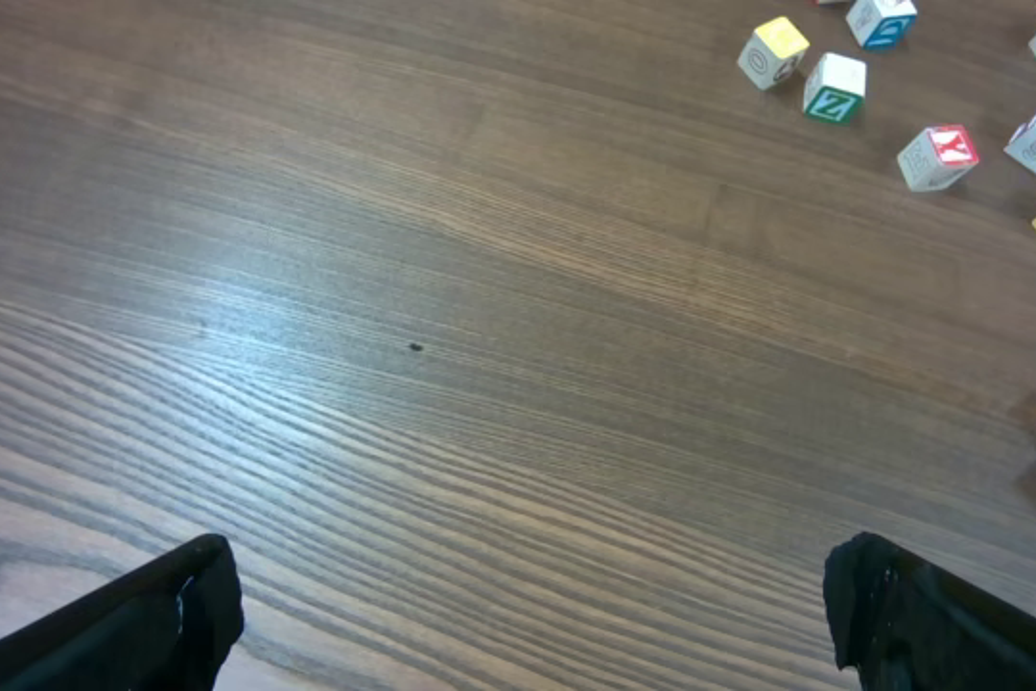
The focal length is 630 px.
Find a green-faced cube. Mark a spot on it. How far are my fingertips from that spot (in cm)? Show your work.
Where the fingertips would meet: at (537, 567), depth: about 9.5 cm
Green-faced cube: at (835, 93), depth: about 41.9 cm
Ahead = object depth - fingertip depth = 41.9 - 9.5 = 32.4 cm
Right of the fingertips: about 19.9 cm
Down from the fingertips: about -20.6 cm
Total distance = sqrt(ahead^2 + right^2 + down^2) = sqrt(32.4^2 + 19.9^2 + (-20.6)^2) = 43.2 cm
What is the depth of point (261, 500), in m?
0.314
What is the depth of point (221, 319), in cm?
34.3
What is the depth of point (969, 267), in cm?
41.3
